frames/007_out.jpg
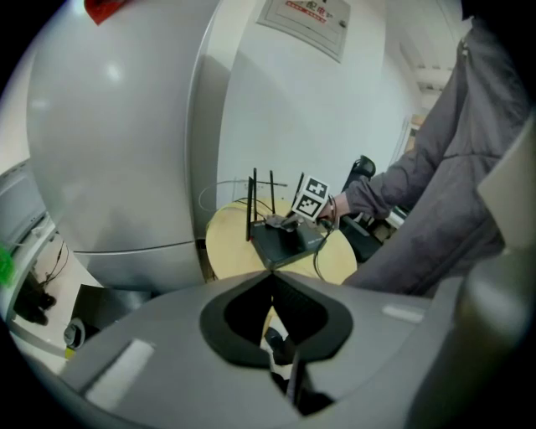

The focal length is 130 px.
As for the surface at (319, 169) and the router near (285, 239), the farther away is the surface at (319, 169).
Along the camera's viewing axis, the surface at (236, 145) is 52.8 cm out.
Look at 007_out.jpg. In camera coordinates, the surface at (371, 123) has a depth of 63.4 cm.
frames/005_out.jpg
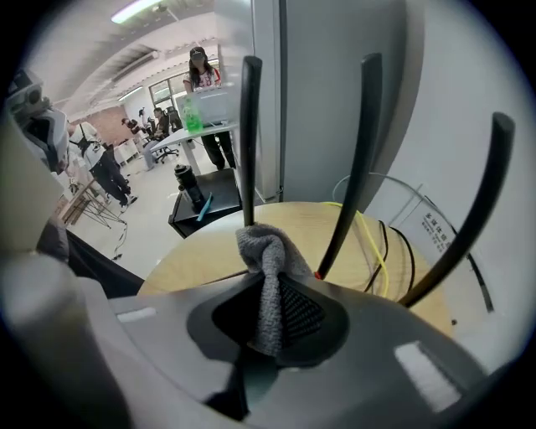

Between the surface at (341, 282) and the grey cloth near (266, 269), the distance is 12.9 cm.
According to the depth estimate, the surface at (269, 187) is 30.8 cm from the camera.
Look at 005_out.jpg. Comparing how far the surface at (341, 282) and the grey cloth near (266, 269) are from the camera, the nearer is the grey cloth near (266, 269).
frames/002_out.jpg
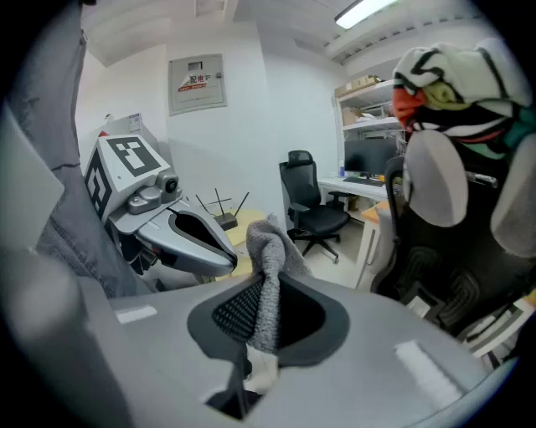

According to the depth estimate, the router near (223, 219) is 72.5 cm from the camera.
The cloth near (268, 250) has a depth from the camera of 10.7 cm.
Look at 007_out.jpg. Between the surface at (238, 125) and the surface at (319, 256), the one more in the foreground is the surface at (319, 256).
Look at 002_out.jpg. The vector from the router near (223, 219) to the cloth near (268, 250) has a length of 67.2 cm.
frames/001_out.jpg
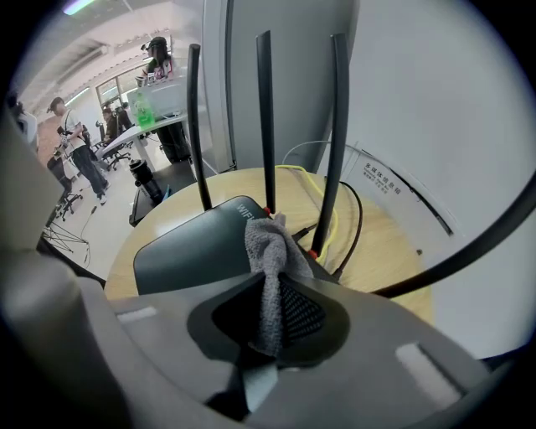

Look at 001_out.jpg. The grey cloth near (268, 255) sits 10.4 cm from the camera.
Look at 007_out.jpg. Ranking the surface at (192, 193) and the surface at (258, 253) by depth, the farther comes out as the surface at (192, 193).
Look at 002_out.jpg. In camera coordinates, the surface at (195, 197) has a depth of 98.2 cm.
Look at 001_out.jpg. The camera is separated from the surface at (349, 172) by 30.1 cm.
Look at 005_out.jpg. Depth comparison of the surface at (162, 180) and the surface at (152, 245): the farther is the surface at (162, 180).
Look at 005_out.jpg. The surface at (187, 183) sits 53.8 cm from the camera.
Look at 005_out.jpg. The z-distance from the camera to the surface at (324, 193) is 42.9 cm.
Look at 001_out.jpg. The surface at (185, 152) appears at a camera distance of 143.8 cm.
